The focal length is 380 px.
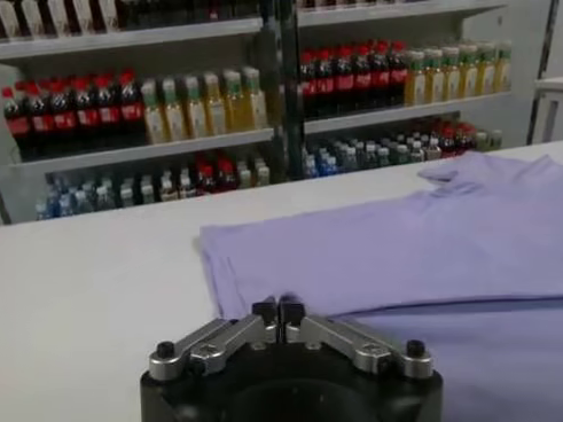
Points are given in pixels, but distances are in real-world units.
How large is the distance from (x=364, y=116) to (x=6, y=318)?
1306mm

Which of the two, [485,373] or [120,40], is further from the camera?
[120,40]

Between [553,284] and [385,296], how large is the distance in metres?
0.143

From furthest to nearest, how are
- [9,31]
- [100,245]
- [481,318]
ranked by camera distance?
[9,31] > [100,245] > [481,318]

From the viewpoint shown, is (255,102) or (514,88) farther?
(514,88)

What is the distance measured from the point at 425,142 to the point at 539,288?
4.437 feet

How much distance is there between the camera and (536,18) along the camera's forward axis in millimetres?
1411

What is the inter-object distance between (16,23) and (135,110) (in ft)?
1.346

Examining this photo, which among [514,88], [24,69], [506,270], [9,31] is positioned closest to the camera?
[506,270]

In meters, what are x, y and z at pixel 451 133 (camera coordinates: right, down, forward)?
(0.680, -0.310, 1.555)

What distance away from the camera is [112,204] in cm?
127.7

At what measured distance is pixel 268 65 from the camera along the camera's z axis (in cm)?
125.8

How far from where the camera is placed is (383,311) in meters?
0.318

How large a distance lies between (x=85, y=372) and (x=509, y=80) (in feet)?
5.778

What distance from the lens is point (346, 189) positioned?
1.834ft

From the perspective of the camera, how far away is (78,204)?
4.065 ft

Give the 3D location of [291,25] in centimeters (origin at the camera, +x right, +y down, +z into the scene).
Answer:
(3.0, -56.9, 116.3)

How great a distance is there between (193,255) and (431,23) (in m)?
1.752

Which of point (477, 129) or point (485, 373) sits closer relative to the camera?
point (485, 373)

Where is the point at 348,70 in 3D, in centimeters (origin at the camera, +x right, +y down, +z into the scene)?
(23.7, -50.5, 137.5)

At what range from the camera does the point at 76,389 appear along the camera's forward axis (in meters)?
0.253

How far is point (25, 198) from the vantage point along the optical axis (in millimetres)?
1203

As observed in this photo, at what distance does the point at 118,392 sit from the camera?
250 millimetres
